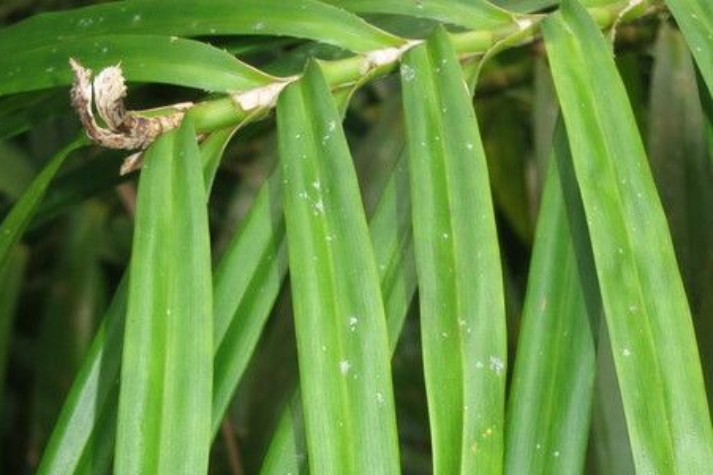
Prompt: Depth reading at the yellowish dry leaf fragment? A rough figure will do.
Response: 489 mm.

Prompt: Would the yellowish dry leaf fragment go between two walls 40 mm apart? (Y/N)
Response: Y.

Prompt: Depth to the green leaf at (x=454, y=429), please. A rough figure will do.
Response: 465 mm.

